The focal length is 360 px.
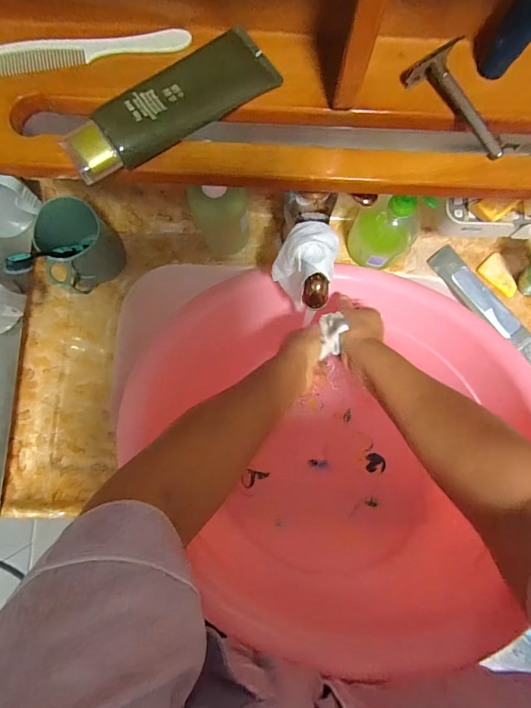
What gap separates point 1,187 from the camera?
0.424 m

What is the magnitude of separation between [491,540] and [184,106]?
39.7 centimetres

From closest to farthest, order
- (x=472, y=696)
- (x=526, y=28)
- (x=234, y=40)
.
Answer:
(x=472, y=696) < (x=526, y=28) < (x=234, y=40)

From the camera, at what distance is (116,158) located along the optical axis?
0.259m

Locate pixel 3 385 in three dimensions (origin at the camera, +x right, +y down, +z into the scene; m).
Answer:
(-0.369, 0.044, 0.510)

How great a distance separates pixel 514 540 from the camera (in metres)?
0.254

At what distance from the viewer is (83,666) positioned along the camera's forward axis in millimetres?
142

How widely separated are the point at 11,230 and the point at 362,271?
20.03 inches

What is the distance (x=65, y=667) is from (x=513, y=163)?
1.309ft

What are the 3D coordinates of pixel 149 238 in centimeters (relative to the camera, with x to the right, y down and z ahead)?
(-18.4, -18.4, 57.4)

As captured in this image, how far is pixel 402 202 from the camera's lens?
17.21 inches

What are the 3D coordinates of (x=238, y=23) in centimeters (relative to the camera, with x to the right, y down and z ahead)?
(-2.2, -26.3, 28.8)

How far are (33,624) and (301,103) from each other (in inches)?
14.31

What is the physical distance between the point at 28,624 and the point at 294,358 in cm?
32.0

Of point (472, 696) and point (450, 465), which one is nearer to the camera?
point (472, 696)

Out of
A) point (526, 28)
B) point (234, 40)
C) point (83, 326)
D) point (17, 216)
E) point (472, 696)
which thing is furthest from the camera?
point (83, 326)

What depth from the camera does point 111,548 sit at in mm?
194

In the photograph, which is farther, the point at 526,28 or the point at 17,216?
the point at 17,216

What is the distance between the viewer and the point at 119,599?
6.71 inches

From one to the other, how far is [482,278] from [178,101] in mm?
498

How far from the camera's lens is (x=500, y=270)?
554 millimetres

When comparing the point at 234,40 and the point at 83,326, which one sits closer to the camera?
the point at 234,40

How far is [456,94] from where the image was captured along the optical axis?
274mm
